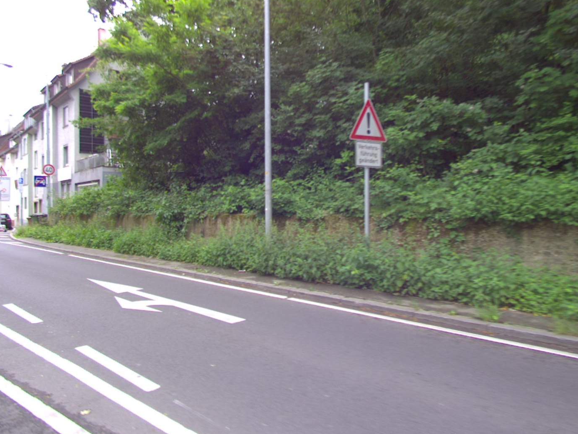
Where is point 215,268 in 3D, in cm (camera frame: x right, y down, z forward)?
(-173, 117, 979)

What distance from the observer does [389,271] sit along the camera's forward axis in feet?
22.6

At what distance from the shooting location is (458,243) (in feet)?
23.8

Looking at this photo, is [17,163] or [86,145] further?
[17,163]

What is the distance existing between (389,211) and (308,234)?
1.94m

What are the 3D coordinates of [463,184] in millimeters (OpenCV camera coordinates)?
(3475, -639, 8481)

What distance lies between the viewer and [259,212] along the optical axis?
10.8 metres

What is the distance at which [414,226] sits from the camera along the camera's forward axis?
783 centimetres

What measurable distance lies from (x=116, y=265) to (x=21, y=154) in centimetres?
4289

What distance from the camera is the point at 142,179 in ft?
64.8

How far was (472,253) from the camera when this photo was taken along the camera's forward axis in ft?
23.2

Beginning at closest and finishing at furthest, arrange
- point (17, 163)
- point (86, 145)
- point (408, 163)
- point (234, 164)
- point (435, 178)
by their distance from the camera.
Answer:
point (435, 178) < point (408, 163) < point (234, 164) < point (86, 145) < point (17, 163)

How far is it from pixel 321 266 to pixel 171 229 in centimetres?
655

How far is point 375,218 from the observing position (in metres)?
8.28

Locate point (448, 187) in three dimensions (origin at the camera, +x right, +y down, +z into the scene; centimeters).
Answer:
(327, -59, 872)

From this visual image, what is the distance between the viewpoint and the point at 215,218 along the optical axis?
38.4 ft

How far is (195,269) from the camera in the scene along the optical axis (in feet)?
32.4

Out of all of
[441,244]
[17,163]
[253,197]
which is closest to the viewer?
[441,244]

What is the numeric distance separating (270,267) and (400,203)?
2.92 m

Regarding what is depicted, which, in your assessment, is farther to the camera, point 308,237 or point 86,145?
point 86,145

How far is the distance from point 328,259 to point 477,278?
2547mm

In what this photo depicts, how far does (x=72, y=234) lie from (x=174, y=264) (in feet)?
28.1

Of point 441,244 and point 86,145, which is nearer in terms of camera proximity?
point 441,244
